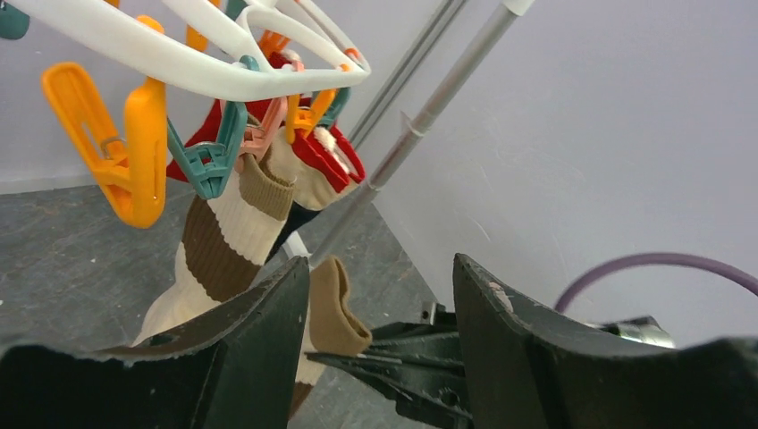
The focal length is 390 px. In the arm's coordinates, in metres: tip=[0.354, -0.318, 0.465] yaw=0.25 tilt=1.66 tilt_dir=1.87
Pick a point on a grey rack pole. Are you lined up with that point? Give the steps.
Grey rack pole: at (503, 17)
Where the gripper would land if lowered vertically: below the picture
Offset right in the picture ~ 0.096 m
Offset up in the picture ~ 0.281 m
Picture right, in the arm's axes = (cos(yaw), sin(yaw)) = (cos(0.25), sin(0.25)) = (0.969, 0.247)
Picture up, in the arm's axes = (-sin(yaw), cos(yaw)) = (-0.247, 0.969)
Move = offset right * picture right + offset up * picture up = 0.096 * (0.969, 0.247) + 0.281 * (-0.247, 0.969) = (0.024, 0.296) m
New position = tip + move = (0.354, -0.318) + (0.024, 0.296) = (0.378, -0.022) m
Length of the move = sqrt(0.024**2 + 0.296**2) = 0.297 m
Lined up (within 0.02 m)? 0.297 >= 0.02, so no
